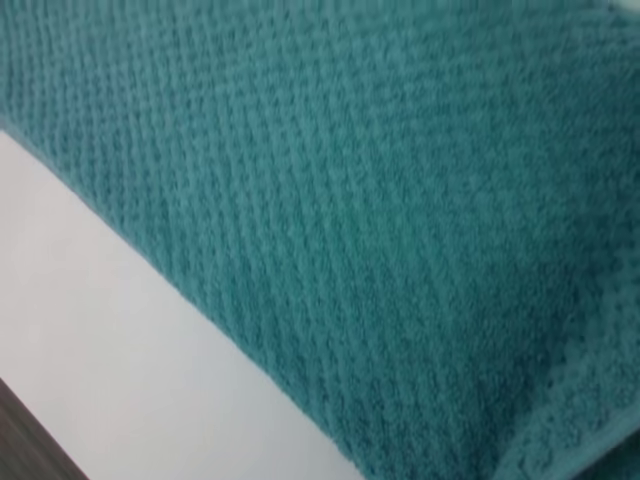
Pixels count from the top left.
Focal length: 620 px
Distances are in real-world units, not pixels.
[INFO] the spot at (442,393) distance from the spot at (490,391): 16 mm
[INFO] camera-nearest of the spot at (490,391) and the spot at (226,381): the spot at (490,391)
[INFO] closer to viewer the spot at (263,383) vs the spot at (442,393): the spot at (442,393)
